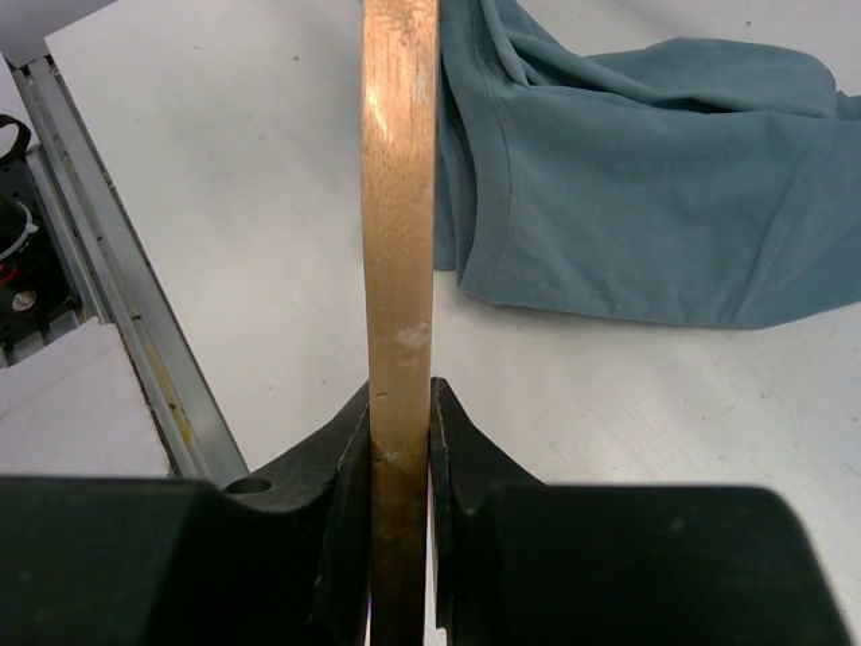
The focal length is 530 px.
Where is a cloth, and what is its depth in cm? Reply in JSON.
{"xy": [670, 182], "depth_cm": 31.0}
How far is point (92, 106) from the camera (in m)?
0.53
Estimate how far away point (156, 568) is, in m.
0.03
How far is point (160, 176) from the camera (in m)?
0.47
